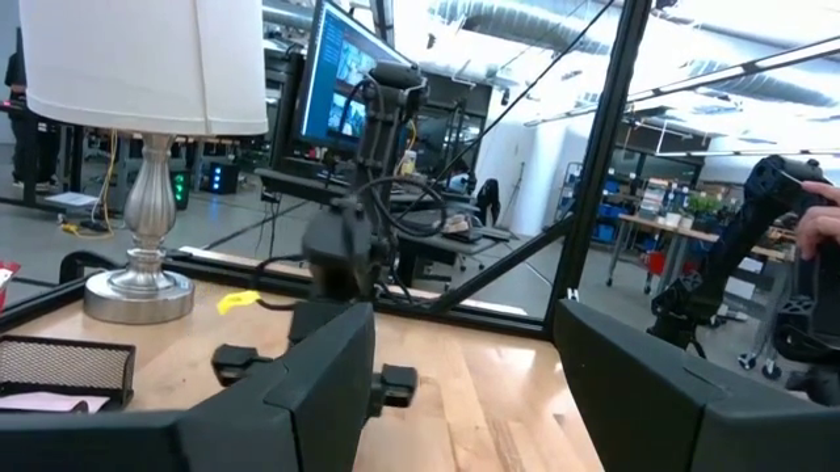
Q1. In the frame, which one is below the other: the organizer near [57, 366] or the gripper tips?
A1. The organizer near [57, 366].

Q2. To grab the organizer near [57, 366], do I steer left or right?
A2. Left.

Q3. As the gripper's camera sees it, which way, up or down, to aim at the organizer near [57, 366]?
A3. Down.

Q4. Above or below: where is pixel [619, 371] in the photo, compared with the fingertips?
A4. Below.

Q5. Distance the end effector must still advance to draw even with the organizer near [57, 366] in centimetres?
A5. 21.0 cm.

